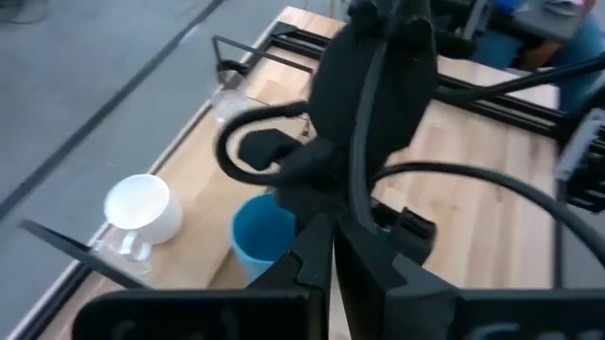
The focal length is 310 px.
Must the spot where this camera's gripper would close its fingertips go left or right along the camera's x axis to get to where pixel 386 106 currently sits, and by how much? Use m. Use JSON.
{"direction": "right", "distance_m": 0.032}

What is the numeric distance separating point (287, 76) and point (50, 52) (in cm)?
214.4

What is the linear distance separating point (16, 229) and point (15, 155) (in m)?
0.458

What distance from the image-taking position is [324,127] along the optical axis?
0.555ft

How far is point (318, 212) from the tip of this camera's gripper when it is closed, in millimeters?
88

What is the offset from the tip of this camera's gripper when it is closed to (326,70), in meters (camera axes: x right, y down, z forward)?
(0.001, -0.072, 0.047)

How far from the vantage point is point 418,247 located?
0.222m

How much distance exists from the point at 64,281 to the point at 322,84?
561 mm

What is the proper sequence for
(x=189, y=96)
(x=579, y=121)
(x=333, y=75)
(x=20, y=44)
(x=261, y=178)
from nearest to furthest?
1. (x=333, y=75)
2. (x=261, y=178)
3. (x=579, y=121)
4. (x=189, y=96)
5. (x=20, y=44)

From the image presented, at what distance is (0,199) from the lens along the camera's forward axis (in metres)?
1.471

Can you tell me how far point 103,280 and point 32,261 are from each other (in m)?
1.190

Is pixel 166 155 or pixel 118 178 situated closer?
pixel 166 155

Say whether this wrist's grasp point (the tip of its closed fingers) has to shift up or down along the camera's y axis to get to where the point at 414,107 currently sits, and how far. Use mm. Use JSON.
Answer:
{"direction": "up", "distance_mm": 52}

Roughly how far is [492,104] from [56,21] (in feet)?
9.250

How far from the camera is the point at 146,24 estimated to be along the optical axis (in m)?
2.188

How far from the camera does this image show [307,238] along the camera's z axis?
8.3 cm

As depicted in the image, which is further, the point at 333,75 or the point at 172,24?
the point at 172,24

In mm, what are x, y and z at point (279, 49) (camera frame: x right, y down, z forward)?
(-68, -327, 810)

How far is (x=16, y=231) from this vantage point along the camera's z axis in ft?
4.547

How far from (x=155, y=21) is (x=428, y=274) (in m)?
2.669

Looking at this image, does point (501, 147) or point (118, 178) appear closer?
point (501, 147)

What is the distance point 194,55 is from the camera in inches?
79.85

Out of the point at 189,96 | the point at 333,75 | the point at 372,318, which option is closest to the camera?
the point at 372,318

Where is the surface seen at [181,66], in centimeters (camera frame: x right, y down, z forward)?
(-80.3, -68.8, 197.1)

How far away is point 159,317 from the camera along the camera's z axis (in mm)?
35

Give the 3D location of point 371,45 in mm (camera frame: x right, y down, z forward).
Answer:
(33, -62, 148)

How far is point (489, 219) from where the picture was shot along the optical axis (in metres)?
0.585
